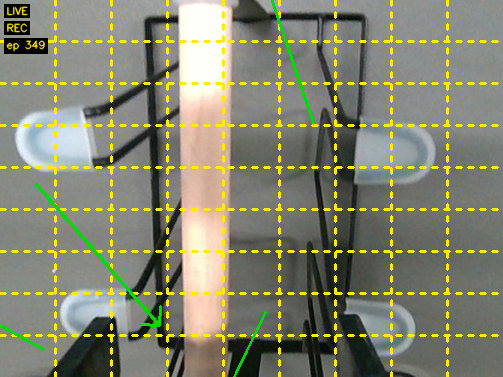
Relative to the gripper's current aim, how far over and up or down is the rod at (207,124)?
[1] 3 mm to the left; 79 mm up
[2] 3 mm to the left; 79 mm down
[1]
